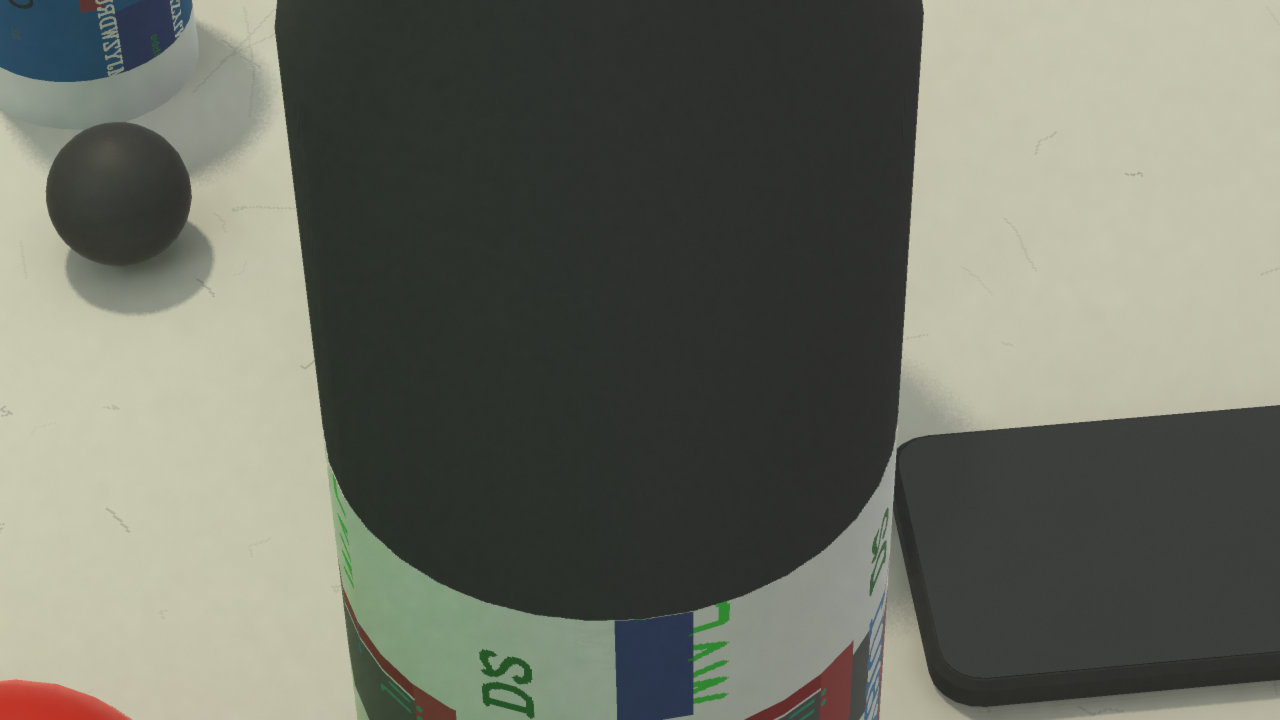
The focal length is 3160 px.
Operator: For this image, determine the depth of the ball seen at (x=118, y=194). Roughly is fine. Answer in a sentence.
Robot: Its depth is about 71 centimetres.
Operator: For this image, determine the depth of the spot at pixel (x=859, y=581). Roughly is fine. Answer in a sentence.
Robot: Its depth is about 48 centimetres.
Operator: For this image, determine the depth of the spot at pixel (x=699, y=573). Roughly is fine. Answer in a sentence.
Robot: Its depth is about 45 centimetres.
